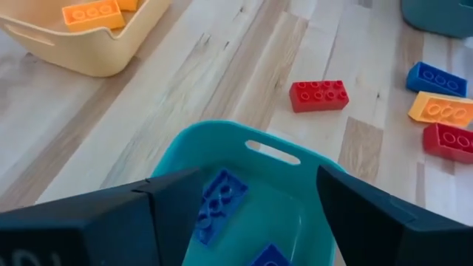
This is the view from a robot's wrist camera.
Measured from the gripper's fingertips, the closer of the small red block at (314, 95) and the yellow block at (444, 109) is the small red block.
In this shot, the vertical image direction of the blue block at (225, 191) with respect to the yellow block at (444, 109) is down.
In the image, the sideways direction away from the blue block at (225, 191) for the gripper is right.
